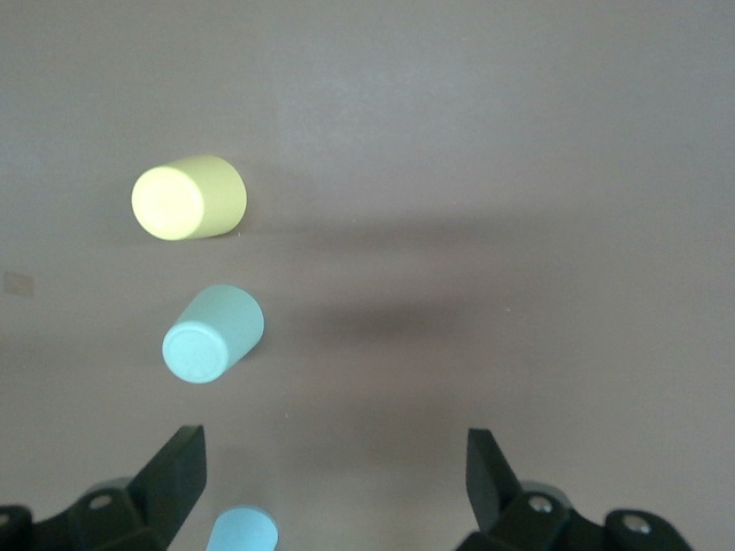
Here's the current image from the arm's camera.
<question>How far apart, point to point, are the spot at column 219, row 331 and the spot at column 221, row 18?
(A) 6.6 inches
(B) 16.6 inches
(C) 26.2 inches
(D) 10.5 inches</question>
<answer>D</answer>
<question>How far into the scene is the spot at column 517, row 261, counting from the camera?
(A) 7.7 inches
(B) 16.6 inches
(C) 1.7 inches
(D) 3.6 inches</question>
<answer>B</answer>
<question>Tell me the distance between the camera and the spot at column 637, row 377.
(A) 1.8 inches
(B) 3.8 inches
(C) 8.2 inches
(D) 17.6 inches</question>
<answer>D</answer>
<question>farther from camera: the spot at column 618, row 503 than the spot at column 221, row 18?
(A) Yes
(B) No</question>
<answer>A</answer>
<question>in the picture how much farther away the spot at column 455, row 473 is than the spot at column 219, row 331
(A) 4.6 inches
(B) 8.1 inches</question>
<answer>A</answer>
